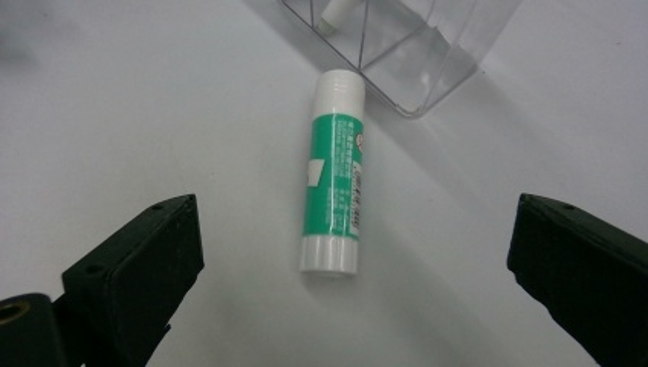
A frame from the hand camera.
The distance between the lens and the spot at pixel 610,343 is 7 centimetres.
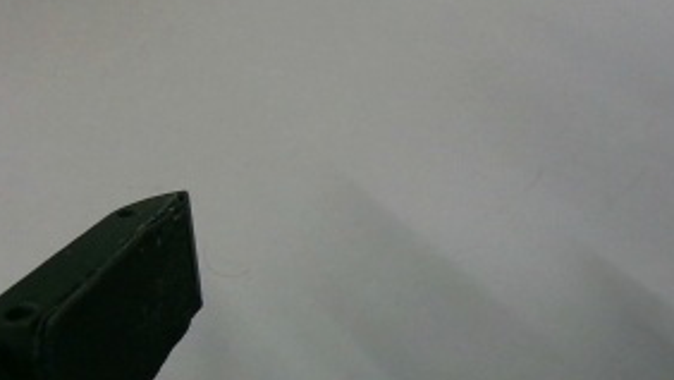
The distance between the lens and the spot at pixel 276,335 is 13 centimetres.
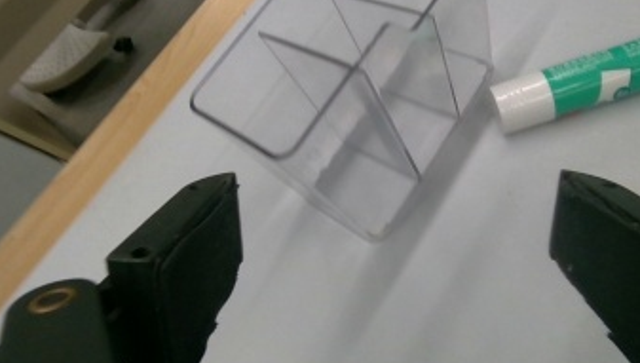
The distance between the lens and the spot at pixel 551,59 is 22 centimetres.
